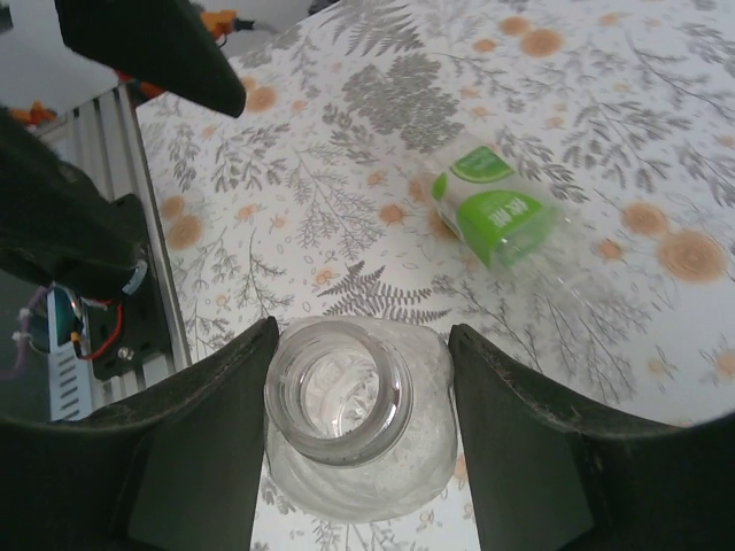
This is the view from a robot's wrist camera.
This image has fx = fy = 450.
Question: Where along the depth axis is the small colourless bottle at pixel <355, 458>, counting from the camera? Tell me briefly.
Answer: About 12.1 cm.

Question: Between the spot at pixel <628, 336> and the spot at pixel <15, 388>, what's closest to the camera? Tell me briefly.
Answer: The spot at pixel <628, 336>, by the look of it.

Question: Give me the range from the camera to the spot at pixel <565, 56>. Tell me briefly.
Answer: It's about 43.6 cm away.

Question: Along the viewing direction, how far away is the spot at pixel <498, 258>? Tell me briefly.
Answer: It's about 32.2 cm away.

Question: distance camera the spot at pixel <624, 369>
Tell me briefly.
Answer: Looks like 29.9 cm.

